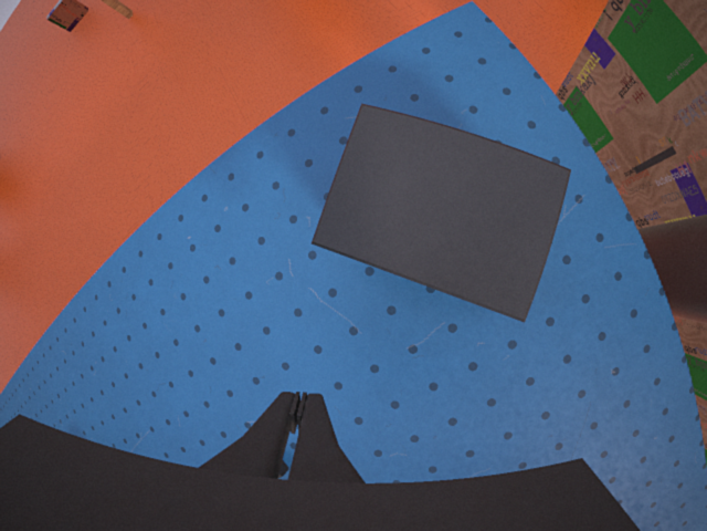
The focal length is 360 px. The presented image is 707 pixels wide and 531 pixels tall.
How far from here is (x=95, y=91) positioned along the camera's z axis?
1.199m

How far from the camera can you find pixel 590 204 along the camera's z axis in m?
0.168

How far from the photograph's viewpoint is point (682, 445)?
0.476 ft

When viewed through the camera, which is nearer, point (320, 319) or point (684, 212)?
point (320, 319)

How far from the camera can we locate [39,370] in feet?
0.970

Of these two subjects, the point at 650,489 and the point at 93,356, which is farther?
the point at 93,356

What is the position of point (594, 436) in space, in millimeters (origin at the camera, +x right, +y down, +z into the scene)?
(147, 104, 164)

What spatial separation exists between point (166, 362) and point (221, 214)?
12.1cm

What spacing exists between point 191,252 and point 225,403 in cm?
10.7

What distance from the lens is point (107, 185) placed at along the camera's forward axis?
1.141 meters

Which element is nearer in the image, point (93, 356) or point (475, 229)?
point (475, 229)

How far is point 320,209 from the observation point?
20.7cm

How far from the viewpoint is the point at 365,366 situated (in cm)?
20.0

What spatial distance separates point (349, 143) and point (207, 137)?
106.3 centimetres

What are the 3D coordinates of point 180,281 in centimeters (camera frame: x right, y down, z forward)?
(-12.3, 1.1, 23.3)

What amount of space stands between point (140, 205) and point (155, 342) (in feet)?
3.509

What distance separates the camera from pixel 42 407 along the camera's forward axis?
0.298 metres
